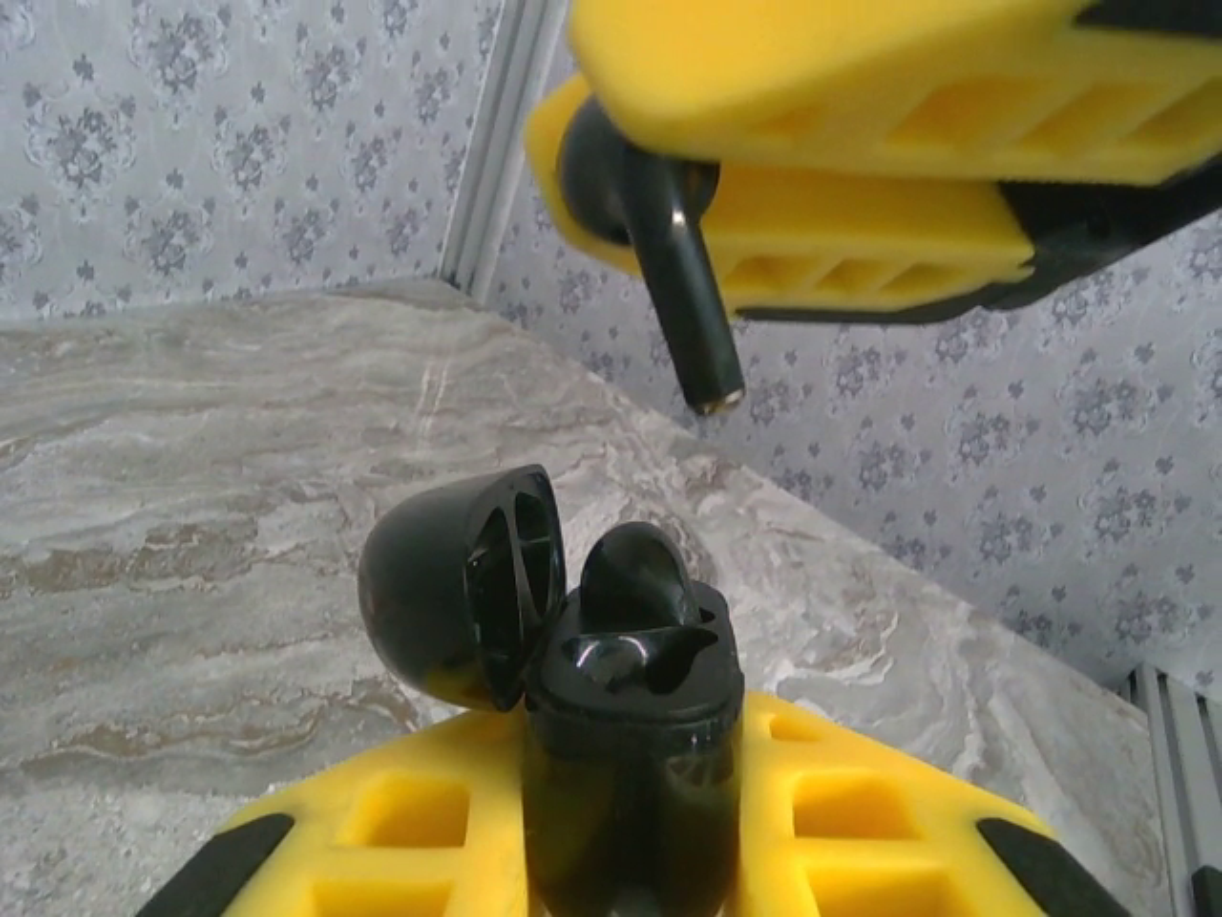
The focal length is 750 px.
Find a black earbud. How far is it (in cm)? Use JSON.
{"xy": [684, 297], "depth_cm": 6.5}
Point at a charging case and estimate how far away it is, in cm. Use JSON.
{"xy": [631, 765], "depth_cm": 6.1}
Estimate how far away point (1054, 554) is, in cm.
60.8
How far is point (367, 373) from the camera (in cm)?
55.2
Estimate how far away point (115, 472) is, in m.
0.382
